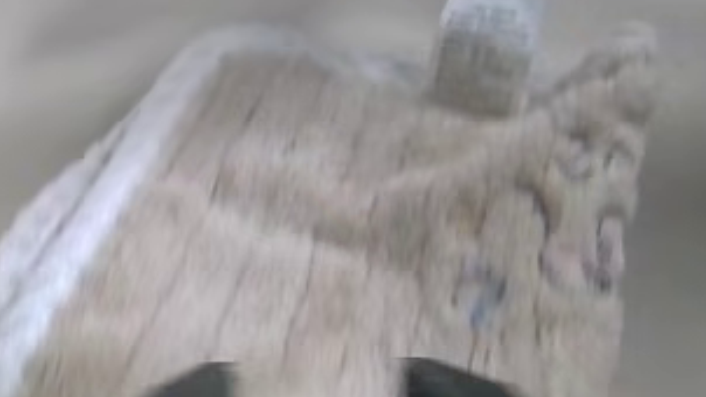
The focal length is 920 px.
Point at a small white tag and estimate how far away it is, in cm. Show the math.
Pixel: (487, 45)
Edges: (435, 43), (532, 59)
Span in the image = sqrt((532 - 435)^2 + (59 - 43)^2) = 98 px
Actual span: about 2.4 cm
Distance from the camera = focal length * actual span / span in the image = 920 * 2.4 / 98 = 22.5 cm
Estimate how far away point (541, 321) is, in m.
0.178
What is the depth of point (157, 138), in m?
0.213
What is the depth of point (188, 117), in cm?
22.2
